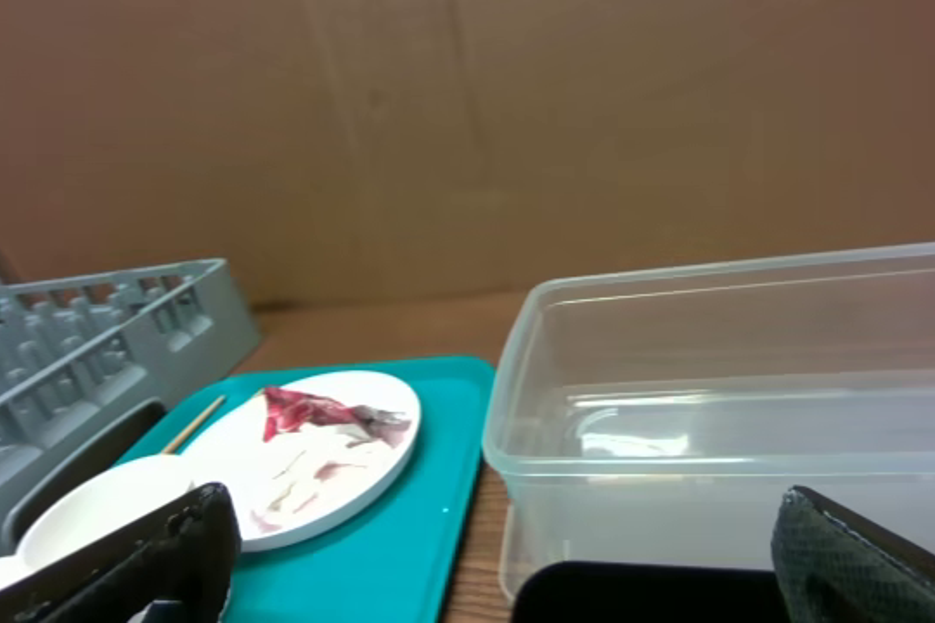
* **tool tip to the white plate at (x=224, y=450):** 41.6 centimetres.
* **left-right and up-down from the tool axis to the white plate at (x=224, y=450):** 22.1 centimetres left, 21.3 centimetres down.
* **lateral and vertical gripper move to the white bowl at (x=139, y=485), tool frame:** 19.7 centimetres left, 14.0 centimetres down.
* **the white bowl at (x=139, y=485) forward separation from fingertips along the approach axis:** 16.1 centimetres.
